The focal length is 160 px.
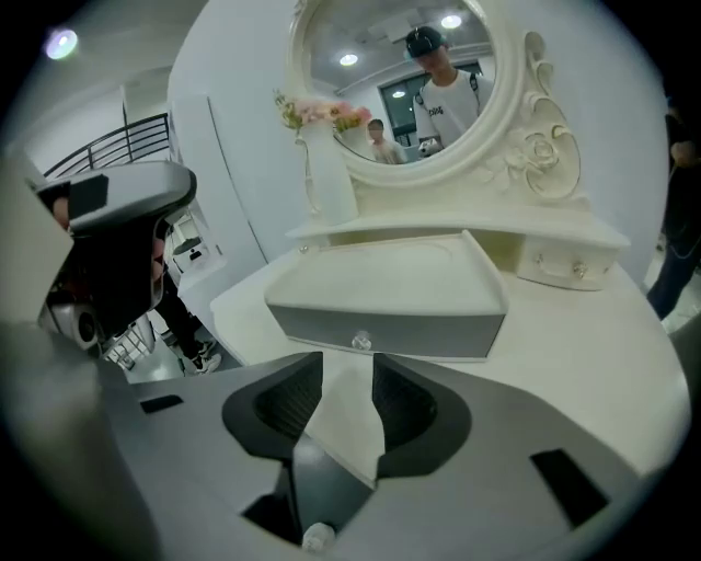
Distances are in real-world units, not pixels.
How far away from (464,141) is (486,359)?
0.335 m

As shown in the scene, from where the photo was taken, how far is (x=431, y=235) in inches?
9.59

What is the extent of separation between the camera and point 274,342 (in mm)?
220

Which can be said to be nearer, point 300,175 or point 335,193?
point 335,193

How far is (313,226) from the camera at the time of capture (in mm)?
446

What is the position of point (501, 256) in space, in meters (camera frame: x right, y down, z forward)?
(0.260, -0.033, 0.223)

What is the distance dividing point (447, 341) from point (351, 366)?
0.097 meters

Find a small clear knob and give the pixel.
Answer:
(360, 343)

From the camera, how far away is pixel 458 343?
0.381 ft

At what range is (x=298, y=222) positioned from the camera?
25.81 inches

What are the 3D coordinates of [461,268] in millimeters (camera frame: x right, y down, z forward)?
(106, -7, 138)

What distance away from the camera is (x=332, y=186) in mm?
336

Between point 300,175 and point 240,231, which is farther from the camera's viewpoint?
point 240,231

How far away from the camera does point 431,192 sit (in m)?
0.293

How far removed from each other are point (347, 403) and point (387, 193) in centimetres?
38.6

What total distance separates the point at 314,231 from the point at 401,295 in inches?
12.19

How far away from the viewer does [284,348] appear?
0.204m
